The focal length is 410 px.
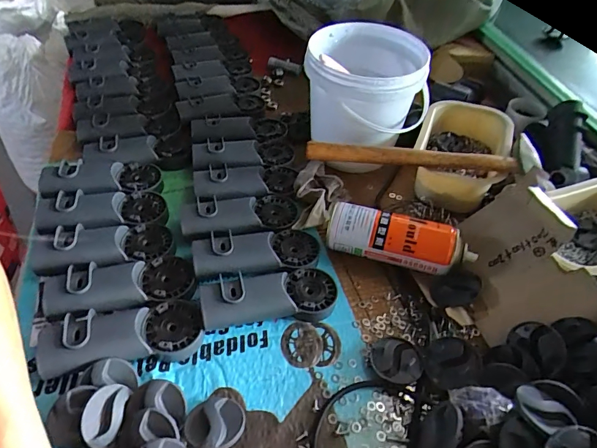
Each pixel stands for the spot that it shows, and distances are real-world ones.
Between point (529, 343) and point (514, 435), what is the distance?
0.121 metres

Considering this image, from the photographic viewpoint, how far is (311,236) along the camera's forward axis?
0.573 meters

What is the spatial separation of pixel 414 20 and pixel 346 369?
29.13 inches

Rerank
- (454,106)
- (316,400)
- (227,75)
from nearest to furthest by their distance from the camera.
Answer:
(316,400) < (454,106) < (227,75)

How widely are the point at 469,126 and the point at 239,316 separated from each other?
49.5 cm

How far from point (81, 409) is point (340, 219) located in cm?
35.5

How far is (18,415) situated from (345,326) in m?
0.338

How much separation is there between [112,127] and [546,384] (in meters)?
0.678

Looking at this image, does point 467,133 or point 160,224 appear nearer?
point 160,224

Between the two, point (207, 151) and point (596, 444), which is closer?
point (596, 444)

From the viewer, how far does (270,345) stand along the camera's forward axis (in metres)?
0.474

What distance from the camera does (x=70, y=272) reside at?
0.479m

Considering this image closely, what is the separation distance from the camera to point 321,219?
0.609 metres

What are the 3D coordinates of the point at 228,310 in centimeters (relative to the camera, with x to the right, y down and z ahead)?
(-7.8, 9.7, 46.1)

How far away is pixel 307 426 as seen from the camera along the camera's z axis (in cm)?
41.1

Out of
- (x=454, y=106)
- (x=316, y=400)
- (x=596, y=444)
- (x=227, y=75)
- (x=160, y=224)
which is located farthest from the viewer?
(x=227, y=75)

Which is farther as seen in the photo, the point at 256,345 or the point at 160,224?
the point at 160,224

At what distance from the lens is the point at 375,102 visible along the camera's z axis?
596 mm

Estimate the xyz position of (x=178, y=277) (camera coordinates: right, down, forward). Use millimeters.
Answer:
(-148, 66, 505)

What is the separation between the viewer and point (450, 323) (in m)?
0.492

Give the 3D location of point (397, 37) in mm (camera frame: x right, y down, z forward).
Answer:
(152, -286, 638)

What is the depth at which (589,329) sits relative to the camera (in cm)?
43.1

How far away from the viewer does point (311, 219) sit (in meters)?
0.591
